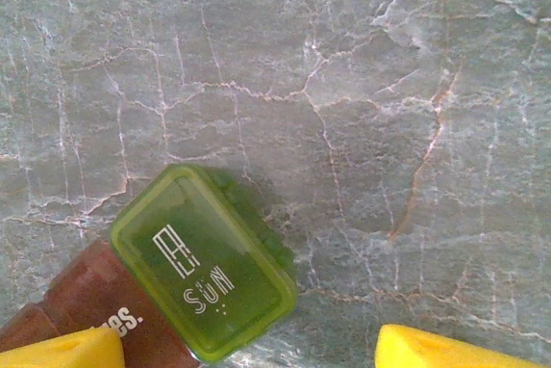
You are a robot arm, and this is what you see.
Q: How much should the claw move across and up or down to aim at the green container lid?
A: 0.011 metres to the left / 0.028 metres up
